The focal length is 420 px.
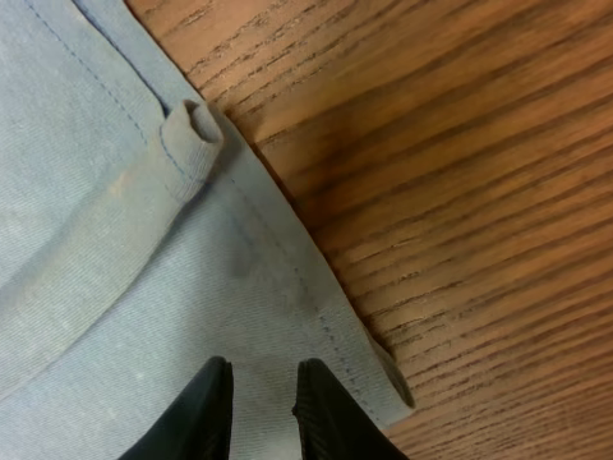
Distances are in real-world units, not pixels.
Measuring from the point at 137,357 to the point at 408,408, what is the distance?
0.087 m

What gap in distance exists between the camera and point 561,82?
108 mm

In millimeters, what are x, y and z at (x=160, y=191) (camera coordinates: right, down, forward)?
(-40, -11, 109)

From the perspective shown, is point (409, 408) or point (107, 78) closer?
point (107, 78)

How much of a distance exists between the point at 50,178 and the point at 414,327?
4.59 inches

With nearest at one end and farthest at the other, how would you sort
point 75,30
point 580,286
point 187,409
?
point 187,409 → point 75,30 → point 580,286

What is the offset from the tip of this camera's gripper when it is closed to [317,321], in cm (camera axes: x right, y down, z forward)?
(1.3, -0.7, 3.0)

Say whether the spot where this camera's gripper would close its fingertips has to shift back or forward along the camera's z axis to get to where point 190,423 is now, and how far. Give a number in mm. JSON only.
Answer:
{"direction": "back", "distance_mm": 33}

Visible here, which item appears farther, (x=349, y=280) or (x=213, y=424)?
(x=349, y=280)

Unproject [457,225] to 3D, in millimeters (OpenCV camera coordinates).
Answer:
(41, -1, 119)

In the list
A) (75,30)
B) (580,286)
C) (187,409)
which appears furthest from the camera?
(580,286)

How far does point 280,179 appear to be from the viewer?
0.115 metres

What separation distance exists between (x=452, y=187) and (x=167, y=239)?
3.17 inches

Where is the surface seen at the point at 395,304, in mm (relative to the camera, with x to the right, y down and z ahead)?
(26, 22, 126)

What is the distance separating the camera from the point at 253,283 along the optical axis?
0.121 m

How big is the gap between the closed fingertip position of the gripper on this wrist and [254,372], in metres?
0.038

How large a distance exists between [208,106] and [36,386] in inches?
4.45

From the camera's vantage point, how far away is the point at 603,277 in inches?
4.84

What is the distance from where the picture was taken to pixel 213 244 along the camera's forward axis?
0.387 feet

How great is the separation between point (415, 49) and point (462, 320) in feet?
0.252

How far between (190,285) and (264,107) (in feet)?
0.183

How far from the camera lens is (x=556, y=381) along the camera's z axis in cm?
13.3

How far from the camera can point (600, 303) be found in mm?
125

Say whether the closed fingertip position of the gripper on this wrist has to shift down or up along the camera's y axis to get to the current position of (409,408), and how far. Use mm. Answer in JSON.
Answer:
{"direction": "down", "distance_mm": 21}

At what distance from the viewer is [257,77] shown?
0.351ft

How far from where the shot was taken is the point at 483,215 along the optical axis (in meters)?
0.118
